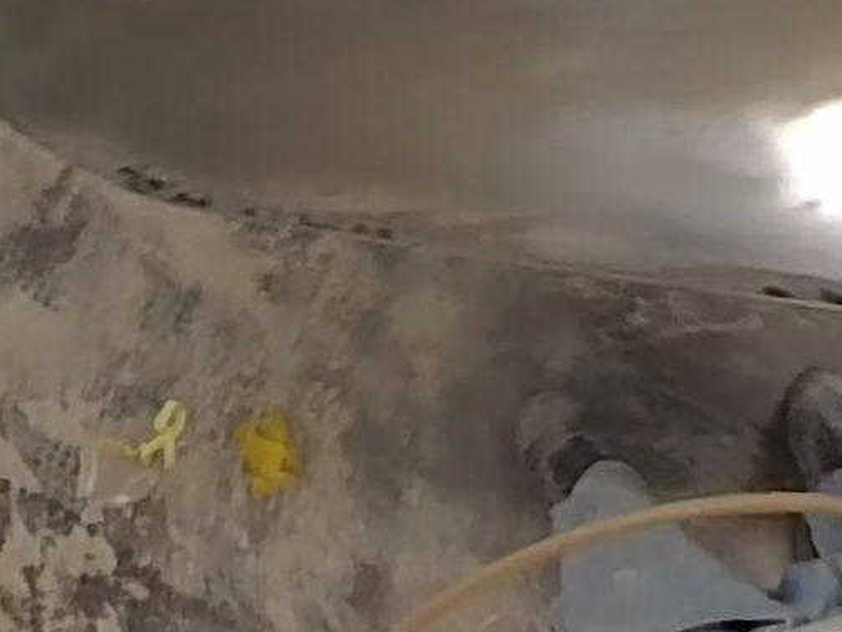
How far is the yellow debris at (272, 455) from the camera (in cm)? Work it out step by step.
Edge pixels: (259, 415), (278, 494)
Physical span ~ 11.0 cm
Span in pixels = sqrt((278 - 259)**2 + (494 - 415)**2) = 81 px
Focal length ~ 1130 px
Depth = focal length * physical span / span in pixels = 1130 * 11.0 / 81 = 153.5 cm
